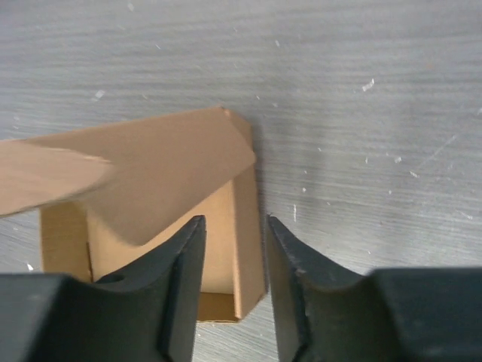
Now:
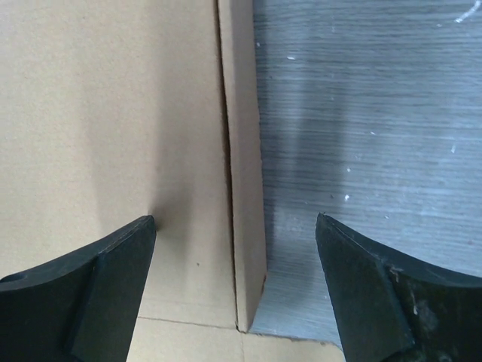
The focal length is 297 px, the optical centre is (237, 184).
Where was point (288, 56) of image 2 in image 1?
[273, 104]
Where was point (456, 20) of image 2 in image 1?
[362, 89]
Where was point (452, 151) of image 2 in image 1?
[365, 162]
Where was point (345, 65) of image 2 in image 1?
[304, 110]
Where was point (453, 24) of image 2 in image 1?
[361, 91]
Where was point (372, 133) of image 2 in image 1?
[318, 149]
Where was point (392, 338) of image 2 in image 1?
on the gripper
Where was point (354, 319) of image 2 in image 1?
on the gripper
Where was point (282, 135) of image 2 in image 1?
[267, 149]
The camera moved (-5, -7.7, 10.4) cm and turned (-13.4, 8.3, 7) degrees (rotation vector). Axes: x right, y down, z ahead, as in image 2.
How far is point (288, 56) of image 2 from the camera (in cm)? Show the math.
Same point in image 1: (273, 104)
Lens distortion: small
With the camera's turn undone = (273, 104) rotated by (13.4, -8.3, -7) degrees = (216, 22)
Parallax in x = 216 − 288 = -72 px
Pixels from centre = 216 − 237 = -21 px
Depth = (focal length × move right − pixels from centre × move ahead) ÷ parallax = (297 × (-5) − (-21) × 10.4) ÷ (-72) = (-1485 − (-218.4)) ÷ (-72) = -1266.6 ÷ (-72) = 17.6 cm
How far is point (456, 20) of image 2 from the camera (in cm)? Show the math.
Same point in image 1: (362, 89)
Lens distortion: small
With the camera's turn undone = (362, 89) rotated by (13.4, -8.3, -7) degrees = (308, -2)
Parallax in x = 308 − 456 = -148 px
Pixels from centre = 308 − 237 = 71 px
Depth = (focal length × move right − pixels from centre × move ahead) ÷ parallax = (297 × (-5) − 71 × 10.4) ÷ (-148) = (-1485 − 738.4) ÷ (-148) = -2223.4 ÷ (-148) = 15.0 cm
